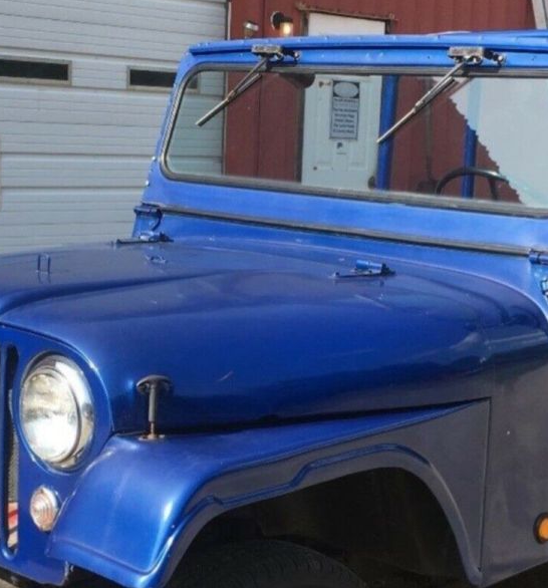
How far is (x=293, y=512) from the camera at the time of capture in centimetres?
291

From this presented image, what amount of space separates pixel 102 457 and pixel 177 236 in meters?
1.58

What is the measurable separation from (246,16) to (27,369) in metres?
6.80

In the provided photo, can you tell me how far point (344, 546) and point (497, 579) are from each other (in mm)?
374

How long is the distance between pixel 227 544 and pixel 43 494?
38 centimetres

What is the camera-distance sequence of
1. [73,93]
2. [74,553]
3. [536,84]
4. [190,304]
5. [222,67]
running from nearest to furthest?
[74,553]
[190,304]
[536,84]
[222,67]
[73,93]

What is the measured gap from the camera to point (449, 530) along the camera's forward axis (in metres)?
2.90

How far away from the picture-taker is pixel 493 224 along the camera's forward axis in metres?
3.33

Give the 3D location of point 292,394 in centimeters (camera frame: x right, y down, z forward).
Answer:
(4, 20, 260)

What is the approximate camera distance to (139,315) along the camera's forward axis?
2624 mm

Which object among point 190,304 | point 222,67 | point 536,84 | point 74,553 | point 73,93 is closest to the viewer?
point 74,553

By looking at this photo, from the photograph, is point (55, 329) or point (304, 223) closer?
point (55, 329)

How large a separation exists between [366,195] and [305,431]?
1.18 meters

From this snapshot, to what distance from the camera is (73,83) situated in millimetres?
8352

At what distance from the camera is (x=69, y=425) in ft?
8.10

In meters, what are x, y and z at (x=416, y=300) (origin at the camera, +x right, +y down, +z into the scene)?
(0.33, 0.02, 3.00)

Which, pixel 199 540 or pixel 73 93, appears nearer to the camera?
pixel 199 540

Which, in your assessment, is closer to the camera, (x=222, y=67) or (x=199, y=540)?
(x=199, y=540)

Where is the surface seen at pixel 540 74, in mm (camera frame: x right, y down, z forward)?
(689, -566, 3360)

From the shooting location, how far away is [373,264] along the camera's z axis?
3244mm

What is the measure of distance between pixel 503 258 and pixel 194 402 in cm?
112

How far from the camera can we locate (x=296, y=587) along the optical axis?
2.52 metres

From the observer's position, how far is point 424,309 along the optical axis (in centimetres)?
295
